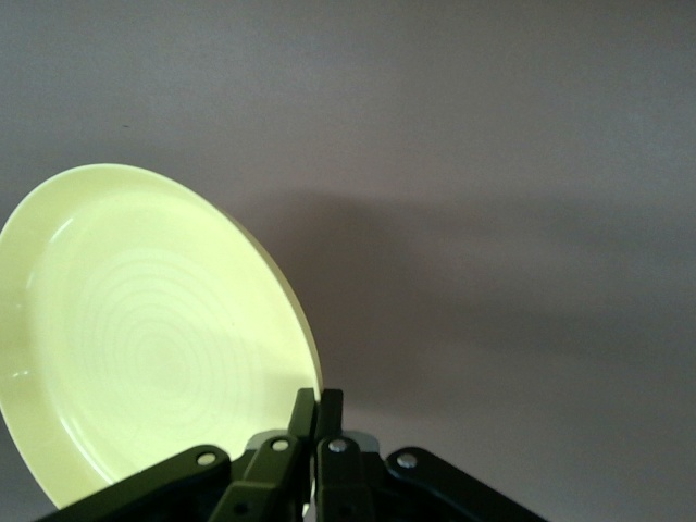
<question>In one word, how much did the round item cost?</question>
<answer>Unknown</answer>
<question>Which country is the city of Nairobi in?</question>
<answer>Kenya</answer>
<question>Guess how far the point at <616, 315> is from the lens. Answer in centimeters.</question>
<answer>around 34.2 cm</answer>
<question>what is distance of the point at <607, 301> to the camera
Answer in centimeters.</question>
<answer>around 33.9 cm</answer>
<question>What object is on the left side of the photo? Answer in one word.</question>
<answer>Plate</answer>
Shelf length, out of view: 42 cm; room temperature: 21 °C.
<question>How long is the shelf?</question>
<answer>42 cm</answer>
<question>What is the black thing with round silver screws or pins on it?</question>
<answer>It is a robot gripper.</answer>
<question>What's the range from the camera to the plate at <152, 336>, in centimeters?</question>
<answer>around 20.5 cm</answer>
